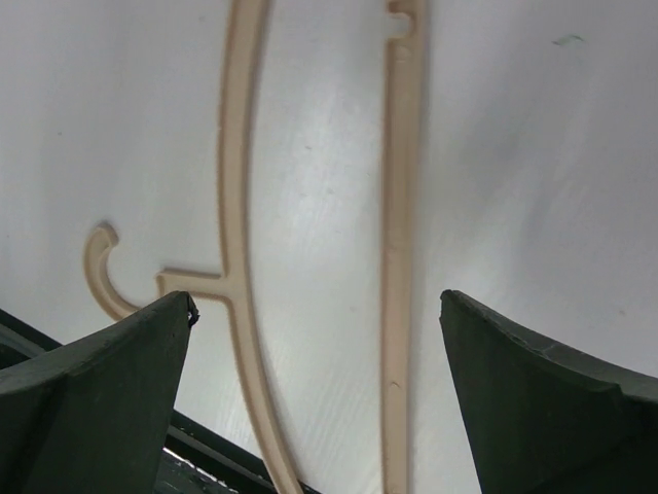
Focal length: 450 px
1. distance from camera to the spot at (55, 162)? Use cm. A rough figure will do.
around 29 centimeters
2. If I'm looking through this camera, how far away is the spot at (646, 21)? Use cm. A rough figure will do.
around 17 centimeters
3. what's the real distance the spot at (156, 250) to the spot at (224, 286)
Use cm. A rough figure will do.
around 5 centimeters
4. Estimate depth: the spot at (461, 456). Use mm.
around 260 millimeters
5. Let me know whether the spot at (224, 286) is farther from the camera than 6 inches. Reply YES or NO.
YES
